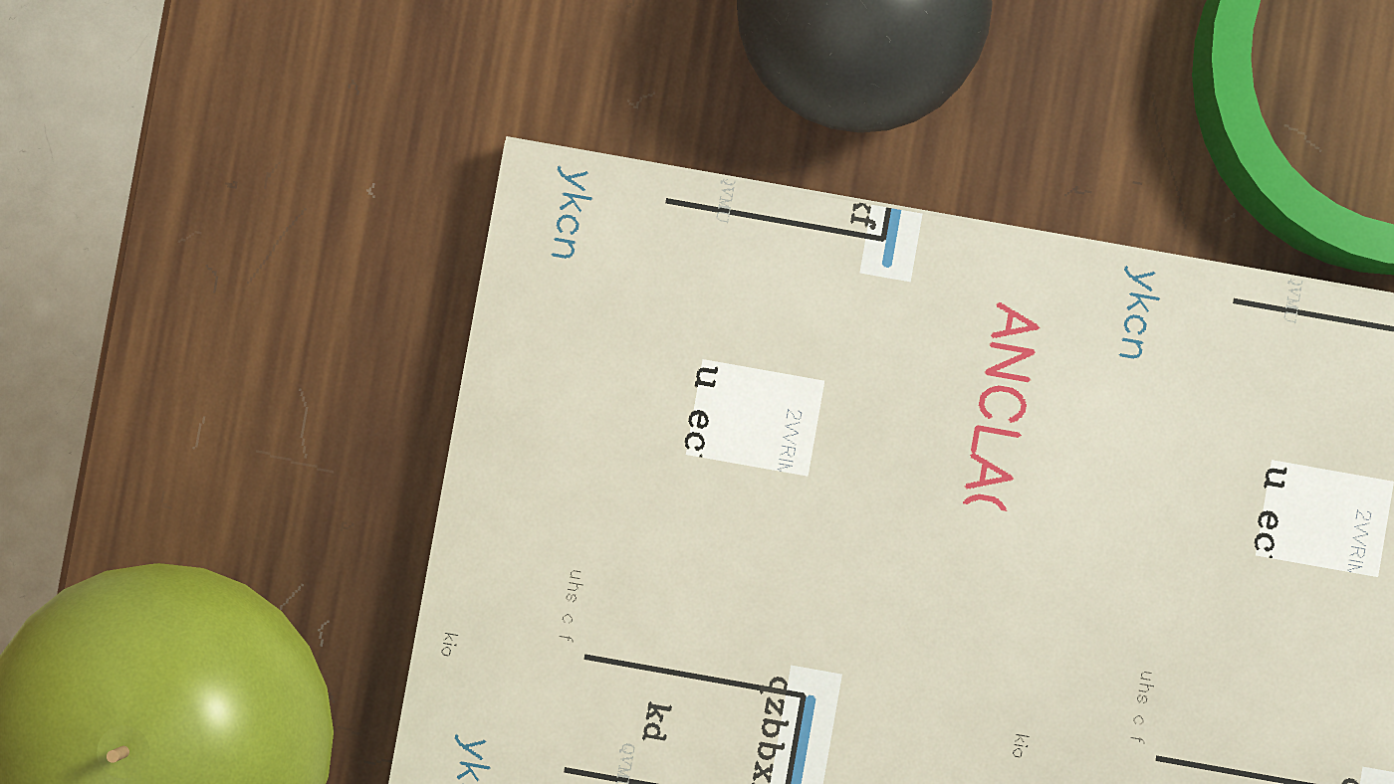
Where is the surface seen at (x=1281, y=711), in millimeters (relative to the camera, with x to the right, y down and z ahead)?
(132, 72, 608)

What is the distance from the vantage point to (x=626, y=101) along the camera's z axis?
2.067 feet

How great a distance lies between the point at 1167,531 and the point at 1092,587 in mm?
21

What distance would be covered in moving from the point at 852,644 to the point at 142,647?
15.8 centimetres

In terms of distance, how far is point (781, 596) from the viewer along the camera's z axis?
1.998 ft

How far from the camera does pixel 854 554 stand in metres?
0.61

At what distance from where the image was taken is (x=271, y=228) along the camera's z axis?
2.062ft

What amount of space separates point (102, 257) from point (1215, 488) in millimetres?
802

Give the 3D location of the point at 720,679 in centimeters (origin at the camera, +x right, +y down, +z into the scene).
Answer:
(0.5, 6.5, 60.8)

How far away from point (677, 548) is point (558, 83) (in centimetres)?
11.3

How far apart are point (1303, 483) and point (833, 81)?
0.14 metres

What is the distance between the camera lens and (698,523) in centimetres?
61.0

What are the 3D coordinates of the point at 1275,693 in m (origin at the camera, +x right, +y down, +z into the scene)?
(0.130, 0.068, 0.608)

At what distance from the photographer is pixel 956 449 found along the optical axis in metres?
0.61

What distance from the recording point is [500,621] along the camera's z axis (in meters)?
0.61

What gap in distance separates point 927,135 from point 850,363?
0.06m

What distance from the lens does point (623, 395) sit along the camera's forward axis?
2.004 feet

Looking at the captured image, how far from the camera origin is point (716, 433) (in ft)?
2.00
